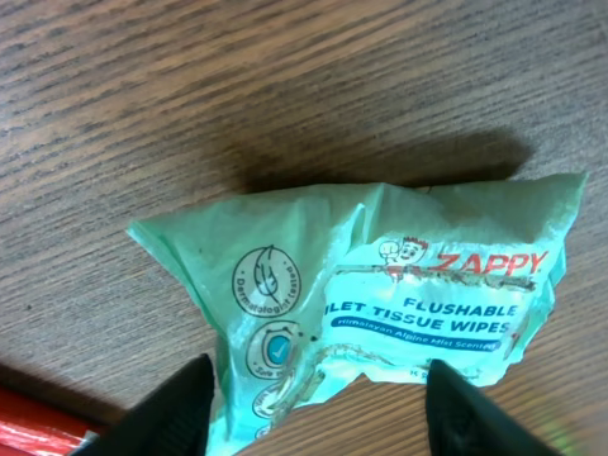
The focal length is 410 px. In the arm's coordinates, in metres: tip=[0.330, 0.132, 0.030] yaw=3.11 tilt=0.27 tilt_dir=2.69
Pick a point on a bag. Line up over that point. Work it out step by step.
Bag: at (369, 279)
Going straight down, the gripper lands at: (316, 371)
Offset right in the image: about 0.016 m
Offset up in the image: about 0.017 m
Image right, in the arm's axes = (cos(yaw), sin(yaw)) = (cos(3.11), sin(3.11)) = (-1.000, 0.032)
Image up, in the arm's axes = (-sin(yaw), cos(yaw)) = (-0.032, -1.000)
Move = offset right * image right + offset up * image up = 0.016 * (-1.000, 0.032) + 0.017 * (-0.032, -1.000) = (-0.017, -0.016) m
Target = tip + move = (0.330, 0.132) + (-0.017, -0.016) = (0.313, 0.116) m
Length of the move = sqrt((-0.017)^2 + (-0.016)^2) = 0.023 m
Lined up to begin with (within 0.02 m)? 0.023 >= 0.02, so no
